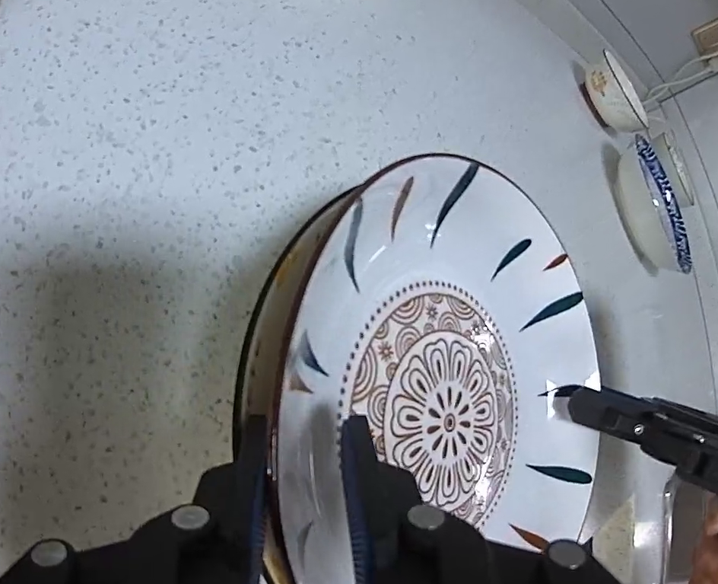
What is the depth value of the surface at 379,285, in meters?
0.180 meters.

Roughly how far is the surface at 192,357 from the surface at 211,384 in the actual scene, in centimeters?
1.3 centimeters.

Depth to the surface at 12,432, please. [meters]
0.116 meters.

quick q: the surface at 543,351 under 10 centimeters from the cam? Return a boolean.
False

